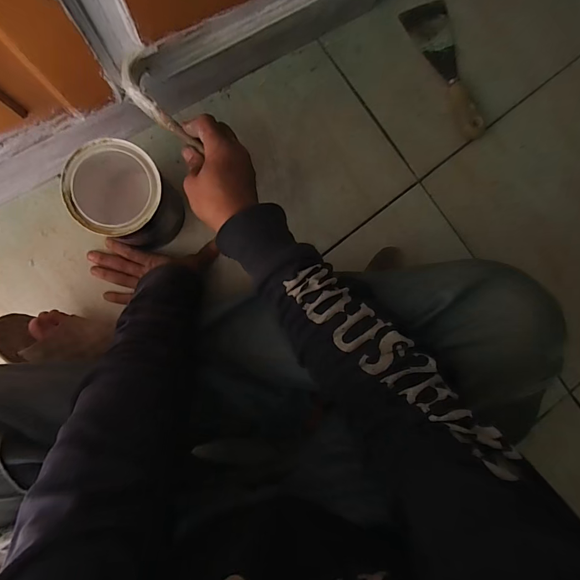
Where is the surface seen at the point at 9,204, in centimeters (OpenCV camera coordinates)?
(-37.3, -11.4, 48.5)

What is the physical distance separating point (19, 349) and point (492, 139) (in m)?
0.673

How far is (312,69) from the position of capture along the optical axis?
0.528 m

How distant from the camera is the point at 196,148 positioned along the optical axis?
15.33 inches

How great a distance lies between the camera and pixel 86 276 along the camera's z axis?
0.490 m

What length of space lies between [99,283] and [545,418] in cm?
69.4

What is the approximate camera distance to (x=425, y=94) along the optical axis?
0.548 meters

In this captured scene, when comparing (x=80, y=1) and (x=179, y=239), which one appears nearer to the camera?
(x=80, y=1)

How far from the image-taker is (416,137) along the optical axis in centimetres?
55.2

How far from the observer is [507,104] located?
566 millimetres

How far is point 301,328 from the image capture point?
0.320m

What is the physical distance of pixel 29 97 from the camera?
36.2 cm

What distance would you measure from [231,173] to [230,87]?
0.791 feet

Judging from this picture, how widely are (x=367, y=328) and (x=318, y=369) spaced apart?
56 millimetres

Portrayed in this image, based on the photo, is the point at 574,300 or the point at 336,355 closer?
the point at 336,355

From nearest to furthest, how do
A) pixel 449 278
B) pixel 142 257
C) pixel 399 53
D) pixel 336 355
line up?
pixel 336 355 < pixel 449 278 < pixel 142 257 < pixel 399 53

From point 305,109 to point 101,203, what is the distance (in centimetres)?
30.6

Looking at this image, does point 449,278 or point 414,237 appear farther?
point 414,237

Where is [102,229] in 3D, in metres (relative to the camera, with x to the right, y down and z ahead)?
(-0.196, -0.063, 0.381)

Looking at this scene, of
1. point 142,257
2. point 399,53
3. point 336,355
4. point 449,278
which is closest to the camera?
point 336,355

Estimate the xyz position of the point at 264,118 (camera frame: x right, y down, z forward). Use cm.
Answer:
(-3.6, -23.9, 52.2)

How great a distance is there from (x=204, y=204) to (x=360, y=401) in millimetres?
229

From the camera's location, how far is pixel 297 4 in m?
0.454
